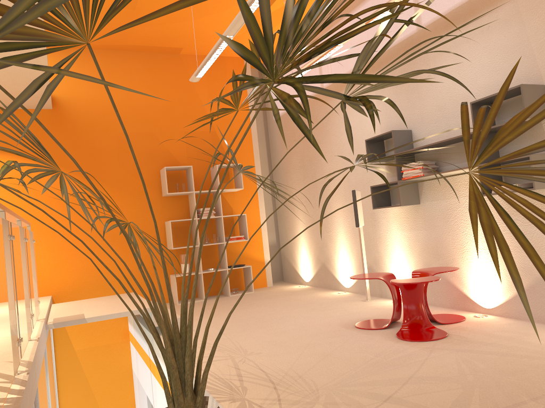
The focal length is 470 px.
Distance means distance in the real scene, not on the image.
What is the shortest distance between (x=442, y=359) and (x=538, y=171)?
6.49 feet

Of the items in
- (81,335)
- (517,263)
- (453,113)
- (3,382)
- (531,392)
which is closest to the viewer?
(3,382)

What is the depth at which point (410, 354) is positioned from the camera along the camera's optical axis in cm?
331

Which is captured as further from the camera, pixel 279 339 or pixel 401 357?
pixel 279 339

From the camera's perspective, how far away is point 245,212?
7.69 meters

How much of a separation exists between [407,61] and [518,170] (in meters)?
0.60

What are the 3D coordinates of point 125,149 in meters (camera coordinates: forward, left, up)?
(7.01, 2.19, 0.81)

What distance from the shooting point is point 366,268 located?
557 centimetres

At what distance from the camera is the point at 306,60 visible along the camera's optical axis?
150 centimetres

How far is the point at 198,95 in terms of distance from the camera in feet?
24.7

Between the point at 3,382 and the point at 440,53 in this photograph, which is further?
the point at 440,53

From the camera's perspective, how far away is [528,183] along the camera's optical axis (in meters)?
3.77

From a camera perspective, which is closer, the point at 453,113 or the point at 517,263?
the point at 517,263

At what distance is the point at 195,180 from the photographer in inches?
292

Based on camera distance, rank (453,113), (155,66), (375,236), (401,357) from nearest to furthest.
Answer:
(401,357)
(453,113)
(375,236)
(155,66)

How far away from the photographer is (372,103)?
219 cm

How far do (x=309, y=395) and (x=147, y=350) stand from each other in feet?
9.97

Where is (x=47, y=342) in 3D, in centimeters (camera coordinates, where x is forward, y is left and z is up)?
(531, 253, -156)

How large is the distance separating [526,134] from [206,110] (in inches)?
197

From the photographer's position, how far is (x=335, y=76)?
1303 mm

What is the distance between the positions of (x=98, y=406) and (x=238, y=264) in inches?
111

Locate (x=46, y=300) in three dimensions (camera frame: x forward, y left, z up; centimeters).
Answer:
(587, 281, -121)

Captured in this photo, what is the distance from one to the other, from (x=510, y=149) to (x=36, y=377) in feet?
12.7
